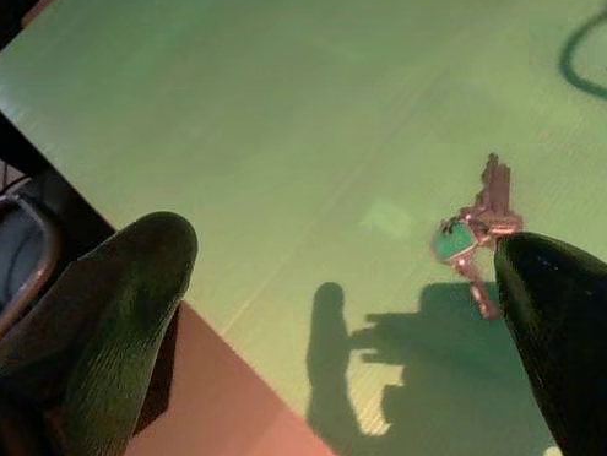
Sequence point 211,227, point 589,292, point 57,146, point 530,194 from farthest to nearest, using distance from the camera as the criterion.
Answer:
point 57,146, point 211,227, point 530,194, point 589,292

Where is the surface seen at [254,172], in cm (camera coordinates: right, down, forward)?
(-2.9, -3.3, 29.0)

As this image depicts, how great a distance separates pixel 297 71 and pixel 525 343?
261 mm

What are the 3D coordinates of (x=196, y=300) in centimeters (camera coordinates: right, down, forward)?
(-5.6, 3.9, 26.4)

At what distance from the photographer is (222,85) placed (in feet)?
1.105

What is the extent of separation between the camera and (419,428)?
20.1 cm

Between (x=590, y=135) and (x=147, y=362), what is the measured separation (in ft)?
0.725

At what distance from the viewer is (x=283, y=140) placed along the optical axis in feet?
0.959

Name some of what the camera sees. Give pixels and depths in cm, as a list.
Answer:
- tagged keys [476, 229]: 22.3 cm

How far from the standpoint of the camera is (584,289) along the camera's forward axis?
0.071 m

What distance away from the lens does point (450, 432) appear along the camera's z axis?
0.643 feet

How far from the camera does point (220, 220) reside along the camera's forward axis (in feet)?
0.926

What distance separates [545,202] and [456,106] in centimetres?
7.1

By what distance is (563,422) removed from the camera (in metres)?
0.078

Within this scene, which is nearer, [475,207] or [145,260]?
[145,260]

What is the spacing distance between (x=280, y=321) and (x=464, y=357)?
85 mm

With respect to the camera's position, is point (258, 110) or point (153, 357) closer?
point (153, 357)

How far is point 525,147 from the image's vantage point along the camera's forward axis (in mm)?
234
